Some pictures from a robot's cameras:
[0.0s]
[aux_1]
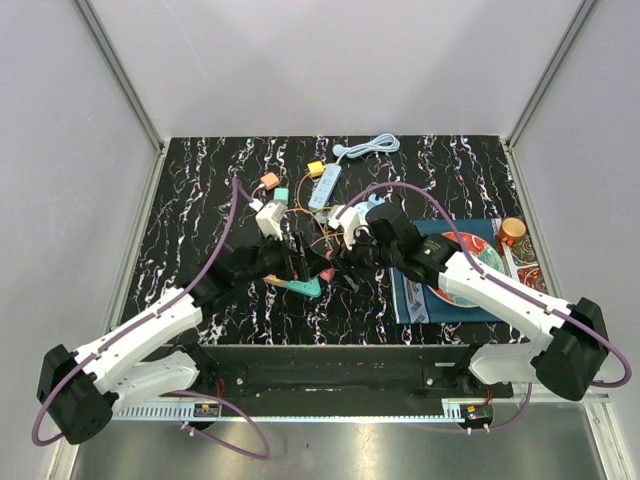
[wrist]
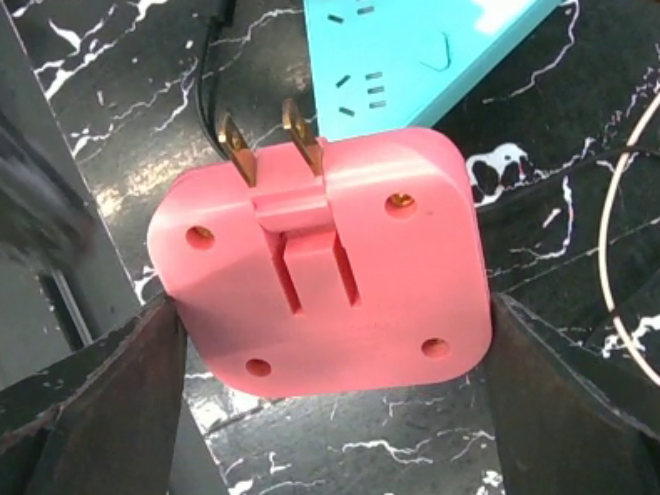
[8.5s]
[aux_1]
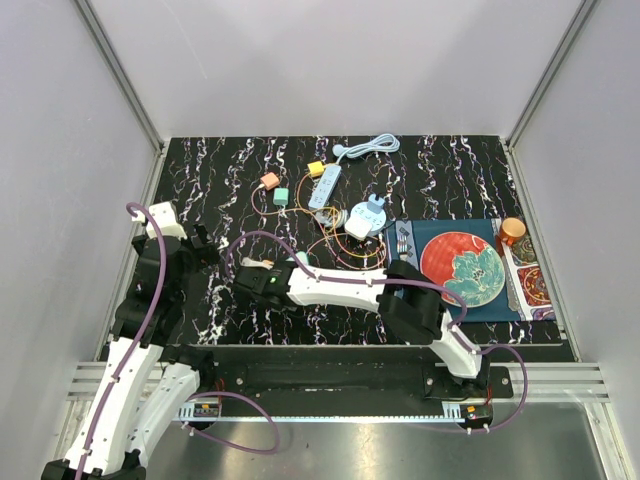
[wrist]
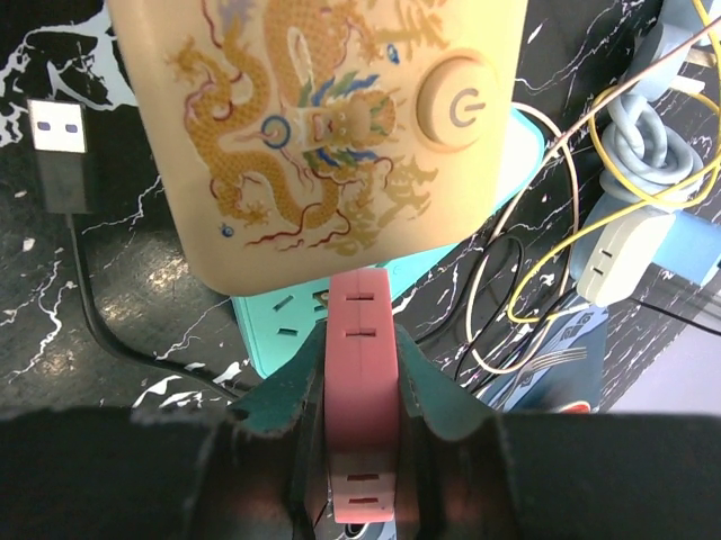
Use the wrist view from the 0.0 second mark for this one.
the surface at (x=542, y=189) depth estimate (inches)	12.0
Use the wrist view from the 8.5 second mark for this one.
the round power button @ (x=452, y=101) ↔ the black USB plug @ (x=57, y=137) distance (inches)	4.1
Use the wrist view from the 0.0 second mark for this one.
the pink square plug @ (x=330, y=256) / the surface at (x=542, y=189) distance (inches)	8.2
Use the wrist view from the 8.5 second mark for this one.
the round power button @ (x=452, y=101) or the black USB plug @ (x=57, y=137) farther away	black USB plug
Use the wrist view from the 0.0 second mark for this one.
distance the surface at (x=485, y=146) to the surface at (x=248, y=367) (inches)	7.9
